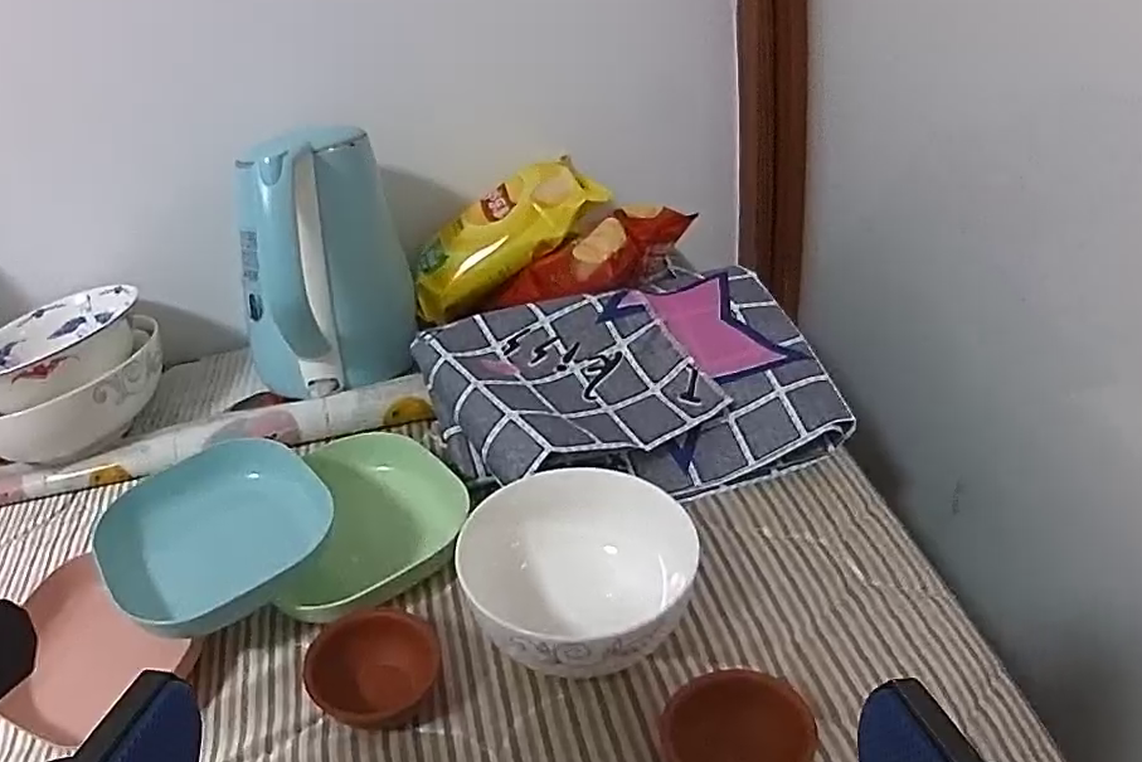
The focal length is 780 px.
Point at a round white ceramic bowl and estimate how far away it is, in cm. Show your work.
Location: (574, 568)
Endpoints: (456, 573), (695, 573)
Size in pixels = 695 - 456 = 239 px
Physical size ~ 11.9 cm
Distance from the camera = focal length * physical size / size in pixels = 780 * 11.9 / 239 = 38.8 cm
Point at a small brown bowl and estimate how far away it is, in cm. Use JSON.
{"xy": [735, 733], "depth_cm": 33.9}
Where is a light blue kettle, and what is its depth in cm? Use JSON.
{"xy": [329, 301], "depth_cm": 55.5}
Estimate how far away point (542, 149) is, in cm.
68.6
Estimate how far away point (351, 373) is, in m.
0.587
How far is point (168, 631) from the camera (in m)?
0.366
